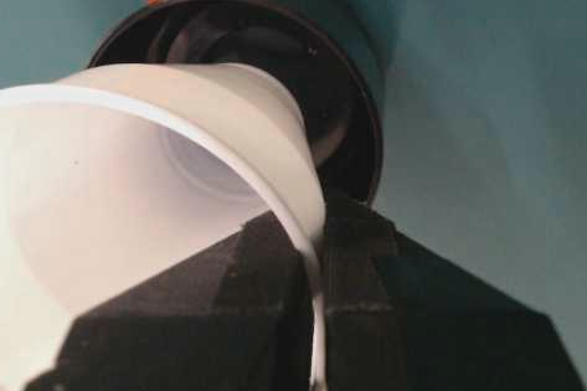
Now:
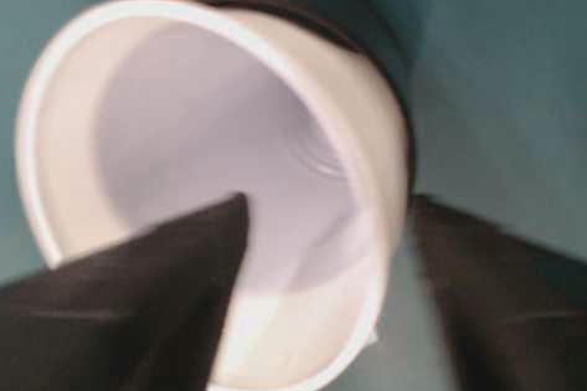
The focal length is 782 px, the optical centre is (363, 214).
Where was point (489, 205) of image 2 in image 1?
[466, 196]
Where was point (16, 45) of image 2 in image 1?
[16, 48]
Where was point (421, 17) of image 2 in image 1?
[396, 17]
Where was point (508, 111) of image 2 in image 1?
[481, 105]
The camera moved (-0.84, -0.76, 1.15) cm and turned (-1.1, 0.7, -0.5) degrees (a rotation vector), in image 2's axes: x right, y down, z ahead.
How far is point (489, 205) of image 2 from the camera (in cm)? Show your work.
Same point in image 1: (466, 196)
Lens distortion: small
With the camera's turn undone = (466, 196) rotated by (1.1, -0.7, 0.5) degrees = (457, 182)
Disparity in x = 457 - 489 = -32 px
Pixels from centre = 457 - 363 = 94 px
Depth = (focal length * move right - pixels from centre * move ahead) / disparity = (782 * (-0.84) - 94 * 1.15) / (-32) = (-656.88 - 108.1) / (-32) = -764.98 / (-32) = 23.9 cm
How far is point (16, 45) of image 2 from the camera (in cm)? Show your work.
Same point in image 1: (16, 48)
Lens distortion: small
With the camera's turn undone = (16, 48) rotated by (1.1, -0.7, 0.5) degrees = (5, 28)
Disparity in y = 28 - 45 = -17 px
Pixels from centre = 28 - 214 = -186 px
Depth = (focal length * move down - pixels from centre * move ahead) / disparity = (782 * (-0.76) - (-186) * 1.15) / (-17) = (-594.32 - (-213.9)) / (-17) = -380.42 / (-17) = 22.4 cm
